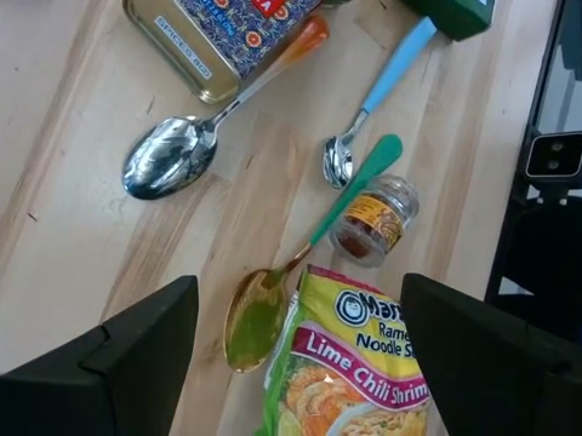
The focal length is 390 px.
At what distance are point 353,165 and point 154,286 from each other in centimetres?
15.7

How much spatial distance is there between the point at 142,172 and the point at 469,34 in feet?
0.919

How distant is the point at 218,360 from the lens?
22.9 centimetres

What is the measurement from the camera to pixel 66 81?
0.592ft

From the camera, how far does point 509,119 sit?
1.271 ft

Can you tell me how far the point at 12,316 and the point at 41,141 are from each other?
0.083 meters

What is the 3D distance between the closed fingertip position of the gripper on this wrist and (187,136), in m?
0.126

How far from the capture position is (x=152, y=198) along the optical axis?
0.664ft

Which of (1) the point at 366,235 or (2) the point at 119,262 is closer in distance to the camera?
(2) the point at 119,262

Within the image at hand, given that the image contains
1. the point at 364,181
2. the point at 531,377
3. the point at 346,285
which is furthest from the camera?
the point at 364,181

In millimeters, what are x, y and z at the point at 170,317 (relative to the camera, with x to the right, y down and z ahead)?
(-26, 21, 81)

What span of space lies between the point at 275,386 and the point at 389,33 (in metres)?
0.258

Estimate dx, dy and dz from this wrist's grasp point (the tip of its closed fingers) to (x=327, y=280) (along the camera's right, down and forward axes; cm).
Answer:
(1.8, 1.7, 12.2)

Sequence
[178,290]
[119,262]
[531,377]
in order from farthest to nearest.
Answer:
[119,262] > [178,290] > [531,377]

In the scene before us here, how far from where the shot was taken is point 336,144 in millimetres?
258

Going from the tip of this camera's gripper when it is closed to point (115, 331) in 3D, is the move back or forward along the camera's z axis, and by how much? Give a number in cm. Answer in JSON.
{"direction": "back", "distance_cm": 4.0}

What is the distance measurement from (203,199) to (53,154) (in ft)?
0.255

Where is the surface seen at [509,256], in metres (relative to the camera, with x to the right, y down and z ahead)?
(0.212, 0.037, 0.393)

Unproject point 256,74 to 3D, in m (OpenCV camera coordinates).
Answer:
(-0.021, -0.086, 0.234)

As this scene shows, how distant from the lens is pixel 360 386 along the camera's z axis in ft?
0.752

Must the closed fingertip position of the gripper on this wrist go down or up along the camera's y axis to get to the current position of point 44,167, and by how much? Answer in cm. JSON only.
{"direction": "up", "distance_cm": 4.4}

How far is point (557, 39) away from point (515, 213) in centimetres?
19.9

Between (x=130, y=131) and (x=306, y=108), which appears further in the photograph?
(x=306, y=108)

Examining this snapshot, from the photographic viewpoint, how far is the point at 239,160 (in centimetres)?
23.2

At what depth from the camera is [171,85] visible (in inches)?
8.21

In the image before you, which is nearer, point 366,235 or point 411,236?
point 366,235

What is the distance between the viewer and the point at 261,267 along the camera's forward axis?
0.243 metres
